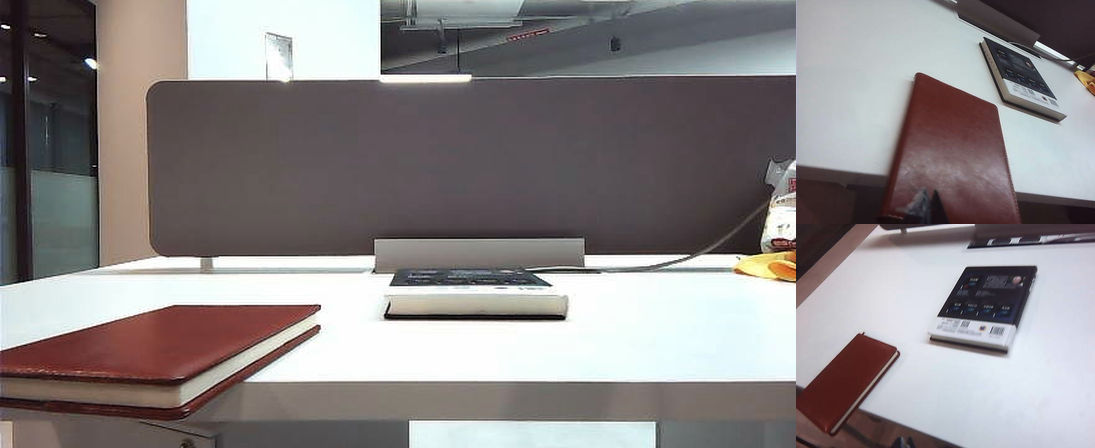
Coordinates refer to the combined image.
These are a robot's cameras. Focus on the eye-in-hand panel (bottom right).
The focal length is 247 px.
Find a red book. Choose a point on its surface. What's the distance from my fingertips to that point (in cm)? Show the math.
Where the fingertips would meet: at (902, 438), depth ≈ 9.6 cm
Red book: at (846, 381), depth ≈ 53.2 cm
Forward = object depth − fingertip depth = 53.2 − 9.6 = 43.6 cm
Right of the fingertips ≈ -16.1 cm
Down from the fingertips ≈ 4.8 cm
Distance = √(forward² + right² + down²) = √(43.6² + (-16.1)² + 4.8²) = 46.7 cm
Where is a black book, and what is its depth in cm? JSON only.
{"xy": [985, 304], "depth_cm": 54.7}
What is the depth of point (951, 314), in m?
0.56
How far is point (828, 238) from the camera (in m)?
3.42
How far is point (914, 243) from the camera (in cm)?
91.1
